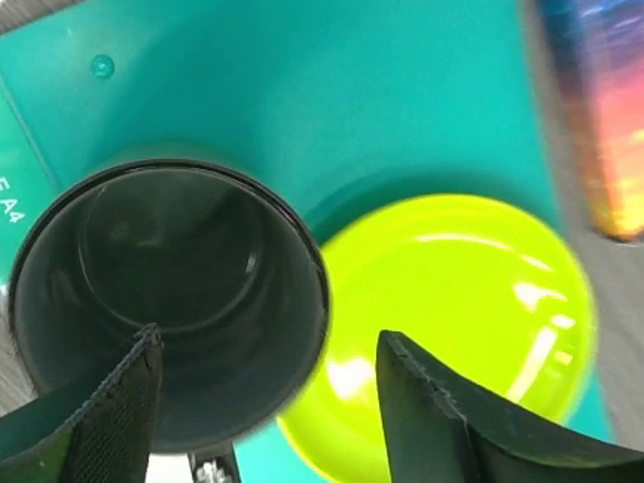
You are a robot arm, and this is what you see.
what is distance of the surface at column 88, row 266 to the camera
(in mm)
230 mm.
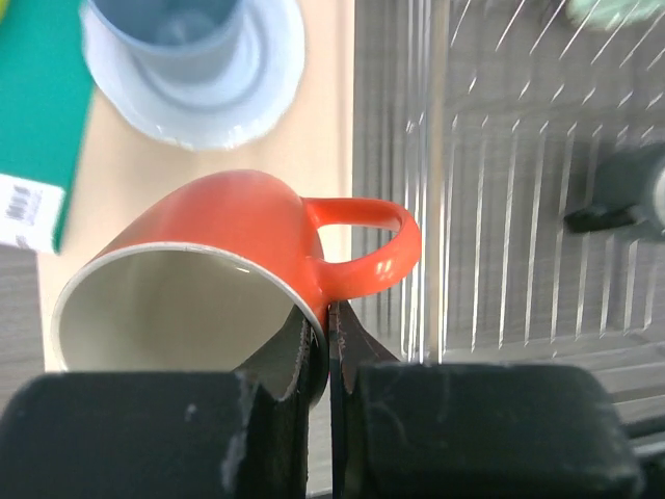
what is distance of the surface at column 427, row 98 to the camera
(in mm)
354 mm.
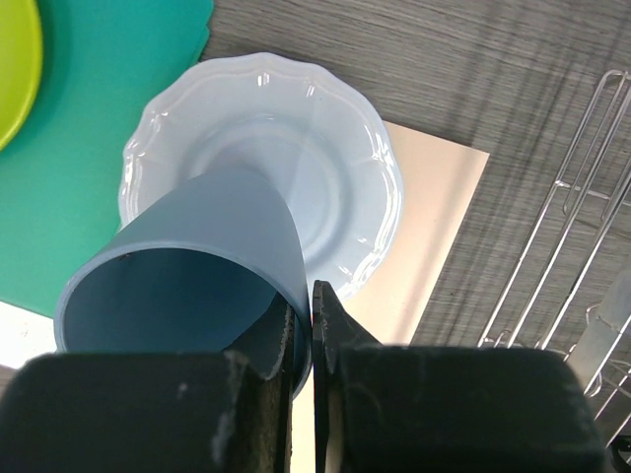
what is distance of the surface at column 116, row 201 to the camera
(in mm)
213 mm.
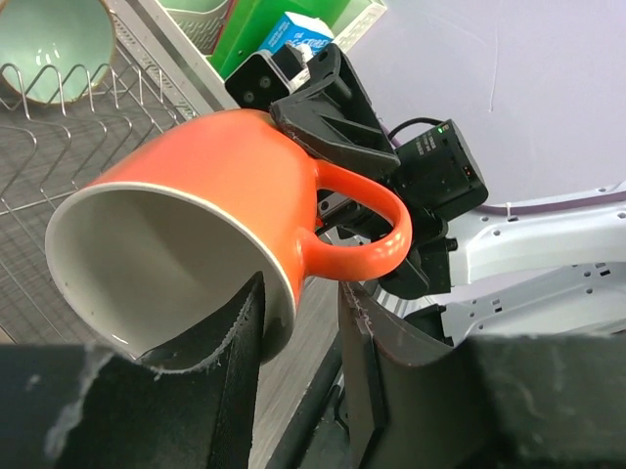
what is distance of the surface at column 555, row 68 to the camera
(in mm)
574 mm.
